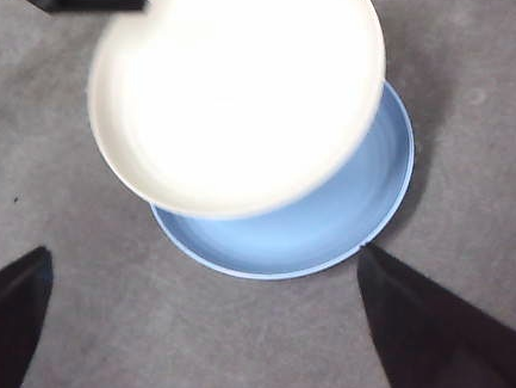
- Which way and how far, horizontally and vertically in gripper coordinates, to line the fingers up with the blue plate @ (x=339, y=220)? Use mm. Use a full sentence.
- To center the blue plate @ (x=339, y=220) on the tool axis, the gripper moves 93mm right and 121mm down.
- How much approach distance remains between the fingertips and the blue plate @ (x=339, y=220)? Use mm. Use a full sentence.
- The approach depth from the fingertips to the blue plate @ (x=339, y=220) is about 224mm.
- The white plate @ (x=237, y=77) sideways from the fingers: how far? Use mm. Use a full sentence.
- Lining my fingers up with the white plate @ (x=237, y=77) takes a sideways move of 22mm right.
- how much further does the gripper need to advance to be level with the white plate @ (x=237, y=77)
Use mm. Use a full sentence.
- The approach-axis offset between the TCP and the white plate @ (x=237, y=77) is 253mm.
